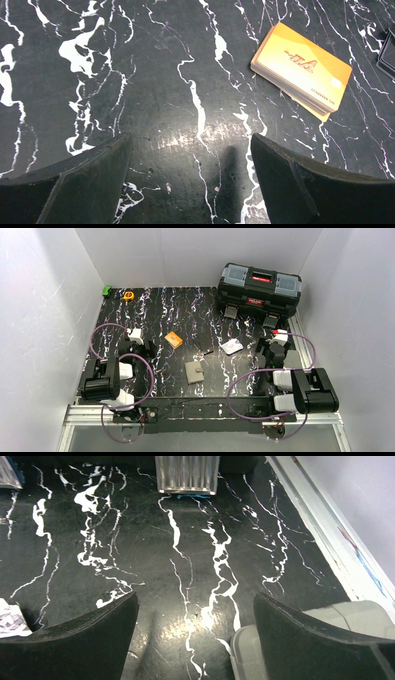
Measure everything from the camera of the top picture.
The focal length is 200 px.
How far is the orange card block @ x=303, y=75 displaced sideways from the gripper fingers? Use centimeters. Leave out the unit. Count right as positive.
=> +10.3
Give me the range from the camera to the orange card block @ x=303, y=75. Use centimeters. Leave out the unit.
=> 18.4
